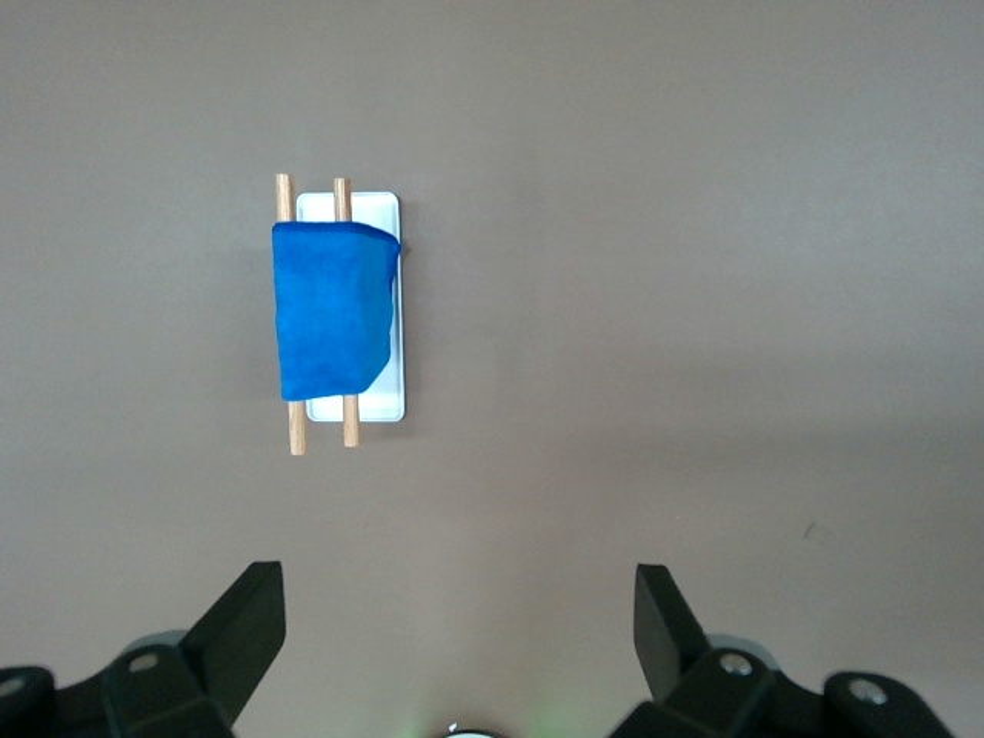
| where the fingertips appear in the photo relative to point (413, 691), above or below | above |
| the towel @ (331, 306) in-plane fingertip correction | 13 centimeters left; 9 centimeters up |
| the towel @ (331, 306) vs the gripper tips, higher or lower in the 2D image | higher |
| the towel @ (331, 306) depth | 52 centimeters |
